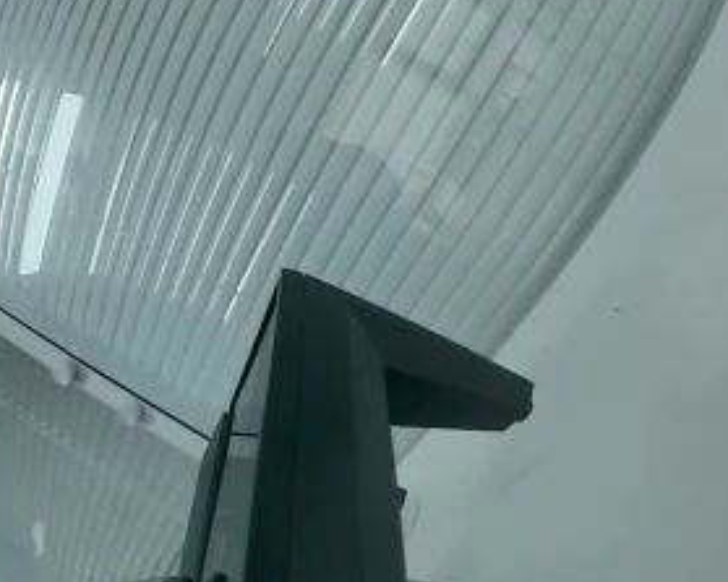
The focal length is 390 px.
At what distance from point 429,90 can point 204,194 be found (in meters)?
0.207

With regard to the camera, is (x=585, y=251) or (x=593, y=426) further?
(x=585, y=251)

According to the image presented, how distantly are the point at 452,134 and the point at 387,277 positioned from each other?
0.424 ft

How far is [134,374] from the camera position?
38.3 cm

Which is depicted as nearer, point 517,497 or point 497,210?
point 517,497

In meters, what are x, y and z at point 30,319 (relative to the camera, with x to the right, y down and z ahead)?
(-0.392, 0.013, 0.368)

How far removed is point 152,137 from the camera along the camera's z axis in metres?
0.332

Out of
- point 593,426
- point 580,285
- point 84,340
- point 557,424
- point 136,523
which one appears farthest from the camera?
point 136,523

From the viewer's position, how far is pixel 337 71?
320mm

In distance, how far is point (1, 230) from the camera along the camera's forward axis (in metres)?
0.348

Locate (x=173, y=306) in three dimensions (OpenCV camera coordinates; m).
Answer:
(-0.190, 0.010, 0.370)

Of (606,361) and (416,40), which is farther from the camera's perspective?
(416,40)

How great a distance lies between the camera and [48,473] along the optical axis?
0.426m

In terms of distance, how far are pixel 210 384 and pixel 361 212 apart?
23.3cm

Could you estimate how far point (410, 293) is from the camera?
360 millimetres

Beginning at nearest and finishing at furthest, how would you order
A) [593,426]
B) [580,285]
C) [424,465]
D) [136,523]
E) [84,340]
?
[593,426], [580,285], [424,465], [84,340], [136,523]

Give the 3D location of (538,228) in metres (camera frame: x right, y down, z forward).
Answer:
(0.147, -0.056, 0.342)

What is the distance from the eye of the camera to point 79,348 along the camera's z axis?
37.4cm

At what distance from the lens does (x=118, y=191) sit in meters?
0.343

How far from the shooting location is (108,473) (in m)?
0.420

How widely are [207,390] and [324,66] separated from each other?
32.8 cm

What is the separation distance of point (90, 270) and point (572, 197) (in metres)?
0.462

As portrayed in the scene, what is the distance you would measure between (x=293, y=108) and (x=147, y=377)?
31.0 cm
